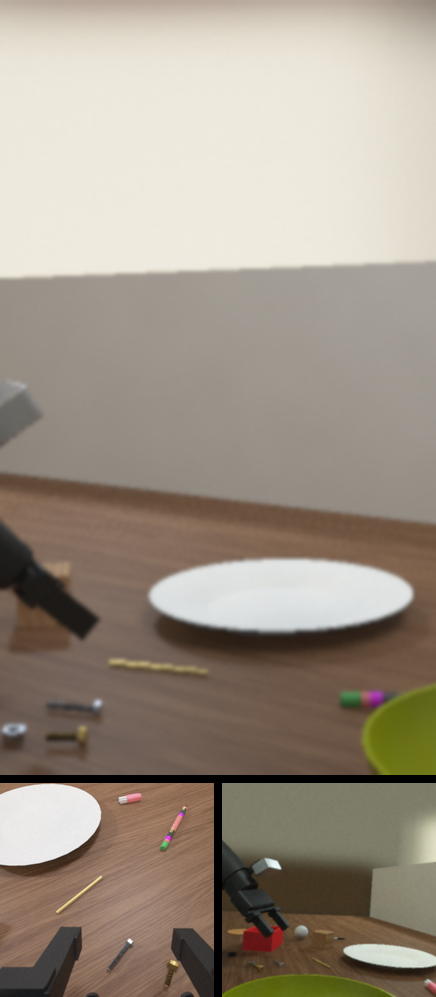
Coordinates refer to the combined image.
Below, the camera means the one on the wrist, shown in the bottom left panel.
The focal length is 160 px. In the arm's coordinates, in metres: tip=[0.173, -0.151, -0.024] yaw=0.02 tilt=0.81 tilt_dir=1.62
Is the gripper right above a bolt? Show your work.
Bolt: at (121, 953)
Going straight down, the gripper lands at: (124, 955)
Gap right in the picture ≈ -0.004 m
Gap up in the picture ≈ 0.001 m
Picture right, in the arm's axes = (cos(yaw), sin(yaw)) = (cos(0.02), sin(0.02)) = (1.000, 0.020)
Picture up, in the arm's axes = (-sin(yaw), cos(yaw)) = (-0.020, 1.000)
Move = gap right · picture right + gap up · picture up = -0.004 · (1.000, 0.020) + 0.001 · (-0.020, 1.000) = (-0.004, 0.001) m
Target = tip + move = (0.173, -0.151) + (-0.004, 0.001) = (0.169, -0.150) m
Length of the move = √((-0.004)² + 0.001²) = 0.004 m
Lined up (within 0.02 m)? 0.004 < 0.02, so yes
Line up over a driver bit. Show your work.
Driver bit: at (78, 895)
Going straight down, the gripper lands at: (124, 955)
Gap right in the picture ≈ -0.060 m
Gap up in the picture ≈ 0.075 m
Picture right, in the arm's axes = (cos(yaw), sin(yaw)) = (cos(0.02), sin(0.02)) = (1.000, 0.020)
Picture up, in the arm's axes = (-sin(yaw), cos(yaw)) = (-0.020, 1.000)
Move = gap right · picture right + gap up · picture up = -0.060 · (1.000, 0.020) + 0.075 · (-0.020, 1.000) = (-0.061, 0.074) m
Target = tip + move = (0.173, -0.151) + (-0.061, 0.074) = (0.112, -0.077) m
Length of the move = √((-0.061)² + 0.074²) = 0.096 m
Lined up already (within 0.02 m)? 0.096 ≥ 0.02, so no
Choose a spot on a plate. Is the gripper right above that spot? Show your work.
Plate: at (35, 824)
Going straight down, the gripper lands at: (124, 955)
Gap right in the picture ≈ -0.156 m
Gap up in the picture ≈ 0.221 m
Picture right, in the arm's axes = (cos(yaw), sin(yaw)) = (cos(0.02), sin(0.02)) = (1.000, 0.020)
Picture up, in the arm's axes = (-sin(yaw), cos(yaw)) = (-0.020, 1.000)
Move = gap right · picture right + gap up · picture up = -0.156 · (1.000, 0.020) + 0.221 · (-0.020, 1.000) = (-0.160, 0.218) m
Target = tip + move = (0.173, -0.151) + (-0.160, 0.218) = (0.013, 0.067) m
Length of the move = √((-0.160)² + 0.218²) = 0.270 m
Lined up (within 0.02 m)? 0.270 ≥ 0.02, so no
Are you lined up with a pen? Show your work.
Pen: at (173, 828)
Going straight down, the gripper lands at: (124, 955)
Gap right in the picture ≈ 0.088 m
Gap up in the picture ≈ 0.205 m
Picture right, in the arm's axes = (cos(yaw), sin(yaw)) = (cos(0.02), sin(0.02)) = (1.000, 0.020)
Picture up, in the arm's axes = (-sin(yaw), cos(yaw)) = (-0.020, 1.000)
Move = gap right · picture right + gap up · picture up = 0.088 · (1.000, 0.020) + 0.205 · (-0.020, 1.000) = (0.084, 0.207) m
Target = tip + move = (0.173, -0.151) + (0.084, 0.207) = (0.257, 0.056) m
Length of the move = √(0.084² + 0.207²) = 0.223 m
Lined up (within 0.02 m)? 0.223 ≥ 0.02, so no
